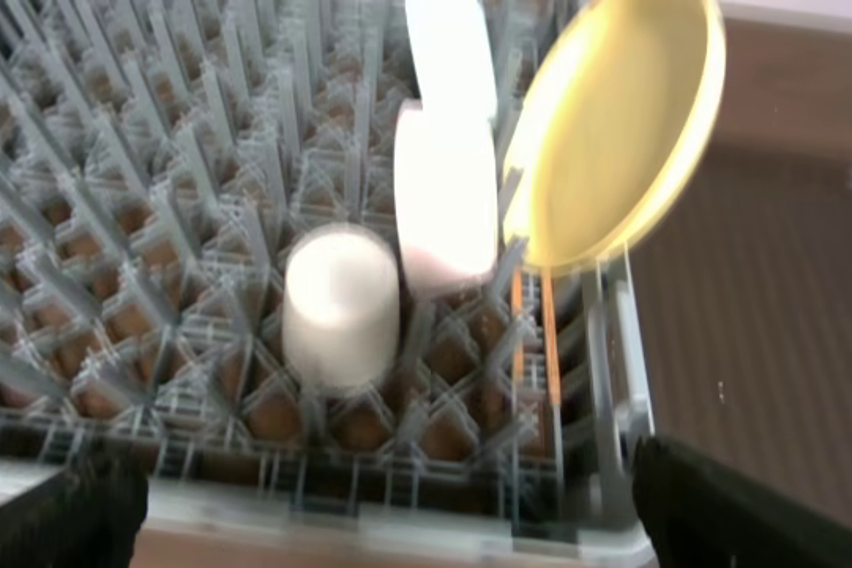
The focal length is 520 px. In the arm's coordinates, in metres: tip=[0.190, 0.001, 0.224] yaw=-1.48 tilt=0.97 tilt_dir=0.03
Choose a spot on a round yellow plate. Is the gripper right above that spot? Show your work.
Round yellow plate: pixel (627, 85)
Where the gripper would land: (349, 523)
Error right in the picture ≈ 0.162 m
Error up in the picture ≈ 0.248 m
Picture right, in the arm's axes = (cos(yaw), sin(yaw)) = (cos(-1.48), sin(-1.48)) = (0.091, -0.996)
Picture up, in the arm's axes = (-sin(yaw), cos(yaw)) = (0.996, 0.091)
Move = error right × picture right + error up × picture up = 0.162 × (0.091, -0.996) + 0.248 × (0.996, 0.091) = (0.262, -0.139) m
Target = tip + move = (0.190, 0.001) + (0.262, -0.139) = (0.452, -0.138) m
Distance to move = √(0.262² + (-0.139)²) = 0.297 m
Lined up (within 0.02 m)? 0.297 ≥ 0.02, so no
